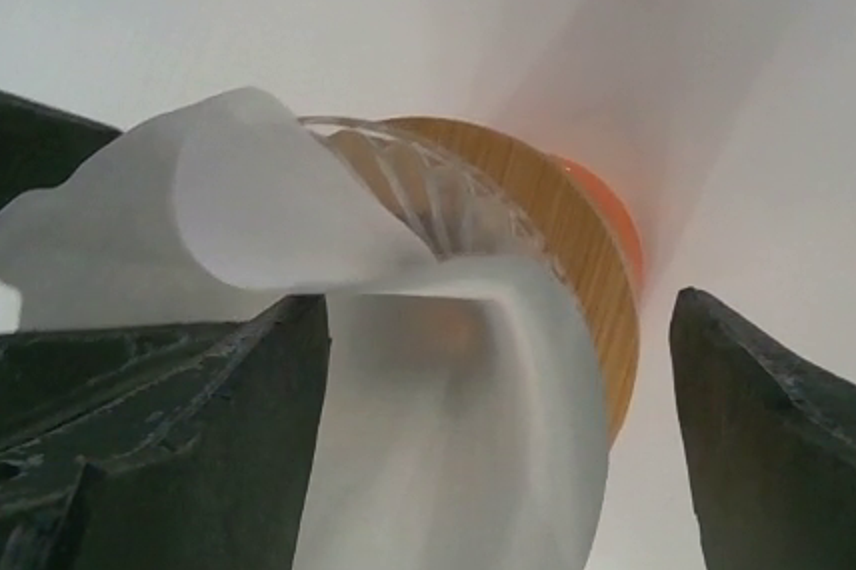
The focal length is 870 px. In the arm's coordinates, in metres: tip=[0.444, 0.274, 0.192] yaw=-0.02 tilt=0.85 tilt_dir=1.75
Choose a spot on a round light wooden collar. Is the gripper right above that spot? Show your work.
Round light wooden collar: pixel (523, 171)
Going straight down, the gripper lands at: (543, 271)
Gap right in the picture ≈ -0.005 m
Gap up in the picture ≈ 0.022 m
Picture right, in the arm's axes = (cos(yaw), sin(yaw)) = (cos(-0.02), sin(-0.02)) = (1.000, -0.020)
Picture up, in the arm's axes = (-sin(yaw), cos(yaw)) = (0.020, 1.000)
Move = gap right × picture right + gap up × picture up = -0.005 × (1.000, -0.020) + 0.022 × (0.020, 1.000) = (-0.005, 0.022) m
Goal = tip + move = (0.444, 0.274) + (-0.005, 0.022) = (0.439, 0.296) m
Distance to move = √((-0.005)² + 0.022²) = 0.023 m
Lined up (within 0.02 m)? 0.023 ≥ 0.02, so no
